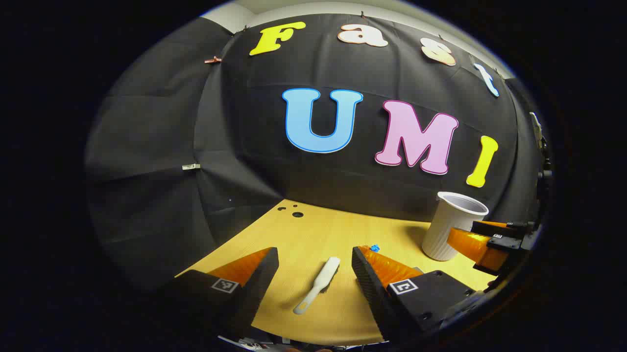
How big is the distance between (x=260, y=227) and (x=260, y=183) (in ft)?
1.019

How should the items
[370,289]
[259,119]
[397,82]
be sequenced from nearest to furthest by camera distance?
[370,289]
[397,82]
[259,119]

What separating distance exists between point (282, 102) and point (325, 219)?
654 millimetres

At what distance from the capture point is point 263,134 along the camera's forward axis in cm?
72.2

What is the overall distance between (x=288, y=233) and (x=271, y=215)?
16.5 centimetres

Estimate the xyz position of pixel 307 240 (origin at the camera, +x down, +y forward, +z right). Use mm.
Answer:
(255, 533, -19)

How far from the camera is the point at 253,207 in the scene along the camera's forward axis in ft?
2.707

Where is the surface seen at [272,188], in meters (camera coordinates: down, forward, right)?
(0.063, 0.837, -0.226)

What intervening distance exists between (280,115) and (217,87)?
0.424 meters

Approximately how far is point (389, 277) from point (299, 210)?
0.695m

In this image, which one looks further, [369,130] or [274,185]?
[274,185]

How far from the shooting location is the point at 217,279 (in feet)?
0.210

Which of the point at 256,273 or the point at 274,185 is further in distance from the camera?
the point at 274,185

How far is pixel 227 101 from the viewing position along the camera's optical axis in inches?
25.67

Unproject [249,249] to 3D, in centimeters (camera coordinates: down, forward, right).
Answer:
(26.3, 43.7, -20.9)

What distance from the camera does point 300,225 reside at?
0.629 m

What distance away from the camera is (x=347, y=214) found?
2.508ft

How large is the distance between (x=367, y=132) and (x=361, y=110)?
0.116 meters

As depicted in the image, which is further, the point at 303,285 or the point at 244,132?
the point at 244,132

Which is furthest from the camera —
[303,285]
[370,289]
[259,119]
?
[259,119]

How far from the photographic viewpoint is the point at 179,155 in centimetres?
49.3

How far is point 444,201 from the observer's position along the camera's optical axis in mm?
394

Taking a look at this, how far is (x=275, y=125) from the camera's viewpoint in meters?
0.694
